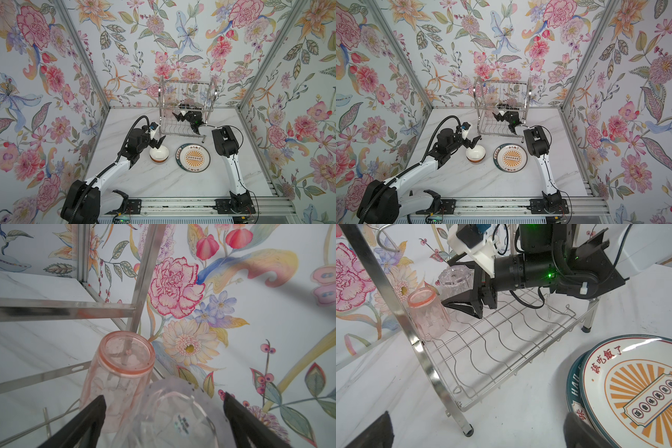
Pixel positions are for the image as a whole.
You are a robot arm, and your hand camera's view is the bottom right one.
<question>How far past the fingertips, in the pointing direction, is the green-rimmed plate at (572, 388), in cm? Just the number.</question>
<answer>14.0</answer>
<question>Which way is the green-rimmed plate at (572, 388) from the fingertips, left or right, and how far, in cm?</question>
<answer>right: 15.0</answer>
